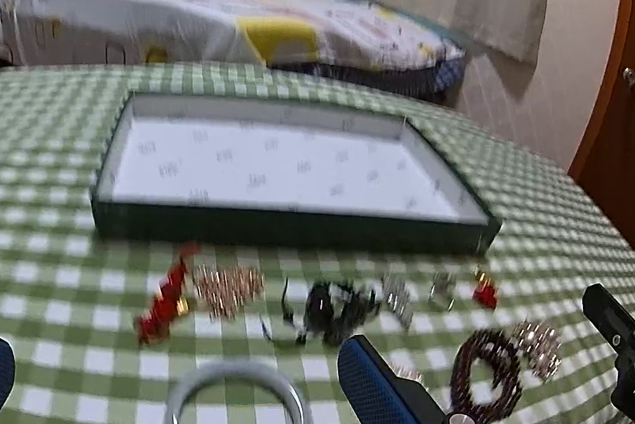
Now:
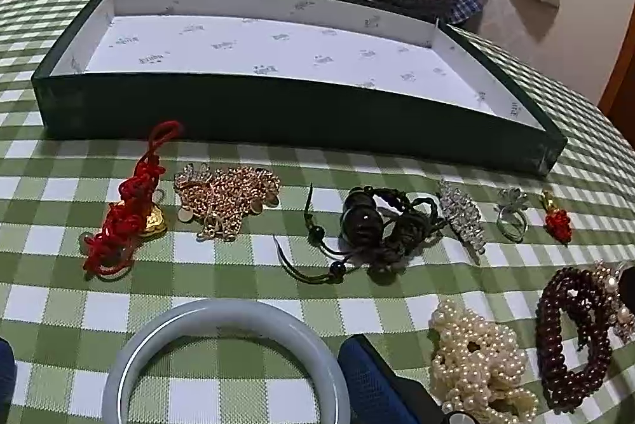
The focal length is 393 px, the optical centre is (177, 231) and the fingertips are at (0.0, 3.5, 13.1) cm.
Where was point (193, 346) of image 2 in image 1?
[210, 388]
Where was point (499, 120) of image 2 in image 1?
[438, 220]
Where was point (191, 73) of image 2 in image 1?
[208, 207]
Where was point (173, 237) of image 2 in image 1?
[194, 317]
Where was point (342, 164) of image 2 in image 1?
[311, 260]
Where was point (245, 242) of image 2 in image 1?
[241, 321]
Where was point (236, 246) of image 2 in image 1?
[235, 323]
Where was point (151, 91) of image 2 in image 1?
[178, 213]
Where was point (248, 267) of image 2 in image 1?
[244, 338]
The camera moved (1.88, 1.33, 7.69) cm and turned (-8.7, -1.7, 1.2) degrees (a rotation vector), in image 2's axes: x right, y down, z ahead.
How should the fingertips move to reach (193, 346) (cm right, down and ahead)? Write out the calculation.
Match in image 1: (210, 388)
Lens distortion: too large to triangulate
Depth ≈ 11.7 cm
Right of the camera = (x - centre x) · depth / focal length = (193 - 177) · 11.7 / 393 = 0.5 cm
Down from the camera = (y - centre y) · depth / focal length = (346 - 231) · 11.7 / 393 = 3.4 cm
From the fingertips = (right, down, depth) - fingertips = (0.5, 3.4, 11.7) - (0.0, 3.5, 13.1) = (0.5, -0.1, -1.4) cm
If I closed now, would that point be between the fingertips? yes
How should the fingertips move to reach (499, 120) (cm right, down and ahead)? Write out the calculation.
Match in image 1: (438, 220)
Lens distortion: too large to triangulate
Depth ≈ 15.6 cm
Right of the camera ≈ 18.0 cm
Down from the camera ≈ -6.2 cm
From the fingertips = (right, down, depth) - fingertips = (18.0, -6.2, 15.6) - (0.0, 3.5, 13.1) = (18.0, -9.7, 2.5) cm
If I closed now, would that point be between the fingertips? no
